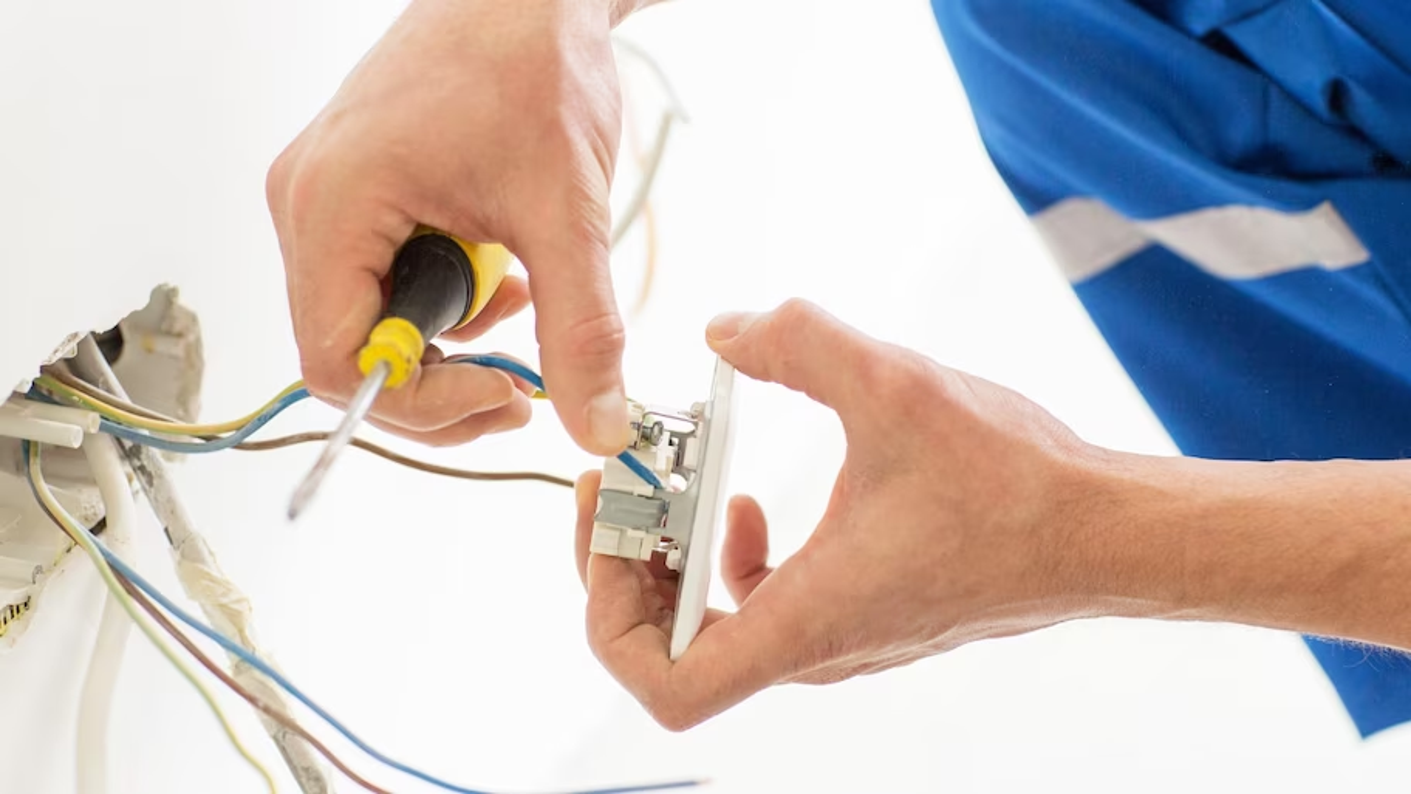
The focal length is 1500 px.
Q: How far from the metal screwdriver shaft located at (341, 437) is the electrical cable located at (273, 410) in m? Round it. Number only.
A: 0.10
